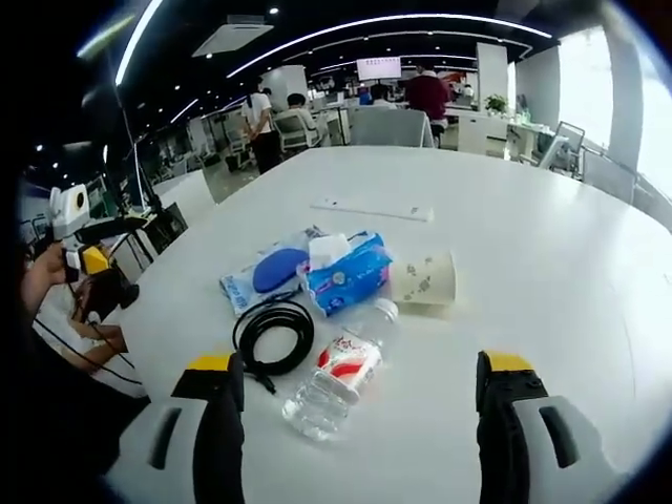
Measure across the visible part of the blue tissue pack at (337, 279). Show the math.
True size ~ 13.0 cm
Edges: (310, 295), (386, 252)
Size in the image = sqrt((386 - 310)**2 + (295 - 252)**2) = 87 px
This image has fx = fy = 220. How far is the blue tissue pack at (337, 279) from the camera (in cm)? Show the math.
Depth = focal length * true size / size in the image = 220 * 13.0 / 87 = 32.9 cm
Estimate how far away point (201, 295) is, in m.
0.376
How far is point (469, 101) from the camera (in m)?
3.502
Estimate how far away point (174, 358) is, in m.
0.264
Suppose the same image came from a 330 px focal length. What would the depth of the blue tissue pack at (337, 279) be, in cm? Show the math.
Depth = focal length * true size / size in the image = 330 * 13.0 / 87 = 49.3 cm
